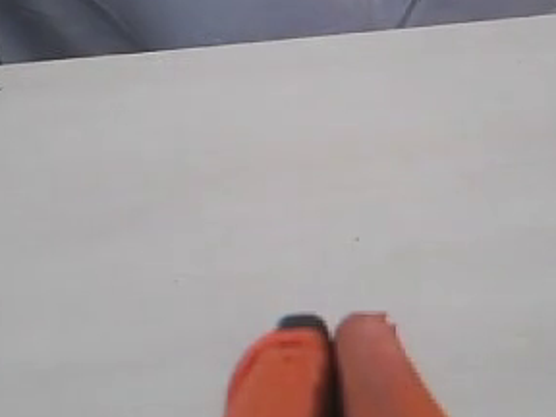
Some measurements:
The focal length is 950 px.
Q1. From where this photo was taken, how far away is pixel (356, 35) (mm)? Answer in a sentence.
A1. I'd estimate 687 mm.

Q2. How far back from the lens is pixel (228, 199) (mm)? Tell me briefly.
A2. 515 mm, roughly.

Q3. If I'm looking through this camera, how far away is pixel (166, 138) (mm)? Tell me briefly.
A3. About 578 mm.

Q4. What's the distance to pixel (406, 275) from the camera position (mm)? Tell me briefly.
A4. Close to 447 mm.

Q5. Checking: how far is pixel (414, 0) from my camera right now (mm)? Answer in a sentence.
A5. The depth is 821 mm.

